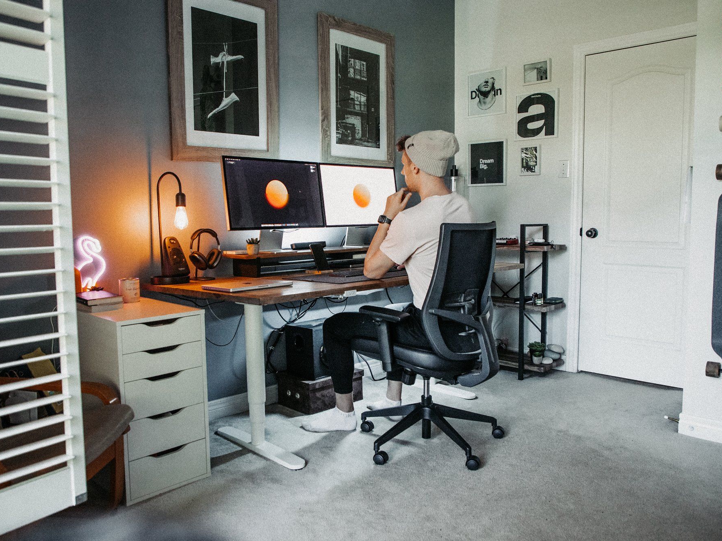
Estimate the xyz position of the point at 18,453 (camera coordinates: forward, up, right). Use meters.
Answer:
(0.76, -0.25, -0.46)

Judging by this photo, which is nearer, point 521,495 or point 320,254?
point 521,495

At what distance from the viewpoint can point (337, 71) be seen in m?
3.37

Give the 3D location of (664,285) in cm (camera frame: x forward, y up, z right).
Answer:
(341, -9, 181)

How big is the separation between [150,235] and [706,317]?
2.55 meters

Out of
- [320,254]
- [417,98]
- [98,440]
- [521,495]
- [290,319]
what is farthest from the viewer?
[417,98]

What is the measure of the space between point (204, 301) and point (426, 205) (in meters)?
1.25

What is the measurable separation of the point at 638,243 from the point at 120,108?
117 inches

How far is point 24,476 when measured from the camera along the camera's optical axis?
3.78 ft

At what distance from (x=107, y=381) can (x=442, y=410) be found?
4.60 ft

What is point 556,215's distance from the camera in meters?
3.79

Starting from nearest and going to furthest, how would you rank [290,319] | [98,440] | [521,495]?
[98,440], [521,495], [290,319]

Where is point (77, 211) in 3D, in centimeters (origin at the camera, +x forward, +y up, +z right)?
(234, 25, -117)

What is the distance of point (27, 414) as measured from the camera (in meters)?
1.80

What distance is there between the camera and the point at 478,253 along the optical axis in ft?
7.28

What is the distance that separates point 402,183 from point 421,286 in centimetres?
166

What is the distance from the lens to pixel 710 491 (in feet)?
6.84

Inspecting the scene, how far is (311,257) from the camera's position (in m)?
2.82

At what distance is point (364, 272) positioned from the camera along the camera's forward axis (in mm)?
2461

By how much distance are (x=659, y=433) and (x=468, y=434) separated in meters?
0.90

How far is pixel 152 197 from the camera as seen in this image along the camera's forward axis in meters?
2.60

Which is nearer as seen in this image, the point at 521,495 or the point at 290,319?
the point at 521,495

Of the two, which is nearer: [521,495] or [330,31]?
[521,495]
